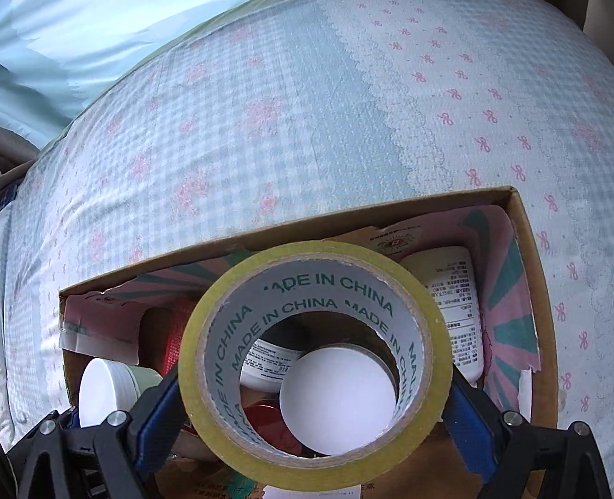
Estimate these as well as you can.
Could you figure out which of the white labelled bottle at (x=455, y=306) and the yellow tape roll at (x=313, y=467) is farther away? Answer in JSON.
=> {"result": "white labelled bottle"}
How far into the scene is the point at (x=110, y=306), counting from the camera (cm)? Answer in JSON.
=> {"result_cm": 20.0}
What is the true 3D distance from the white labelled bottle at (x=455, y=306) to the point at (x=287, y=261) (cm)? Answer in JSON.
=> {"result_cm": 9.8}
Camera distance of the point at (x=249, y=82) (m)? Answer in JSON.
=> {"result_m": 0.281}
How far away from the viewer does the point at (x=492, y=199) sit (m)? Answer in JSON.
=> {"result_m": 0.103}
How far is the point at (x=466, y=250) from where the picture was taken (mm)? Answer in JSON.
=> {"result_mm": 149}
